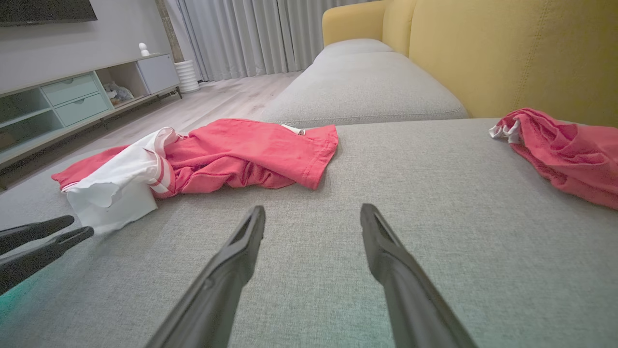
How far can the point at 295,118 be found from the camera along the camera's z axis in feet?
1.972

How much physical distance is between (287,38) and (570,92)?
3504 millimetres

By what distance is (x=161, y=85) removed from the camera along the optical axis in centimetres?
247.4

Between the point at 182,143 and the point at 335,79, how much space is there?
619 millimetres

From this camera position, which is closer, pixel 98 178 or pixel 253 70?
pixel 98 178

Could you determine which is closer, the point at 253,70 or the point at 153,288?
the point at 153,288

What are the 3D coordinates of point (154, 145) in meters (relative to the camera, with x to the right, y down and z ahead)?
(-0.178, -0.055, 0.270)

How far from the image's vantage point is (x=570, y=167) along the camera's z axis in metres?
0.180

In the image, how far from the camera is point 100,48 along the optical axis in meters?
2.129

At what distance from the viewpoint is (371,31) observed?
2.315 m

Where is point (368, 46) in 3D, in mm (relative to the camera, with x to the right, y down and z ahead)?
(423, -1049, 1679)

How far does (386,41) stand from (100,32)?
104.43 inches

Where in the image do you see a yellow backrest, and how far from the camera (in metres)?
[507, 58], 0.481 metres

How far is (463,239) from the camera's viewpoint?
17.8 cm

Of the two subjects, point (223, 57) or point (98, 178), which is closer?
point (98, 178)

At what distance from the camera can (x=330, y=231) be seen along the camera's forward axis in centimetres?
19.8

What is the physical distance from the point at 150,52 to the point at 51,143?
1.624 m

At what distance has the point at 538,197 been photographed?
204 millimetres
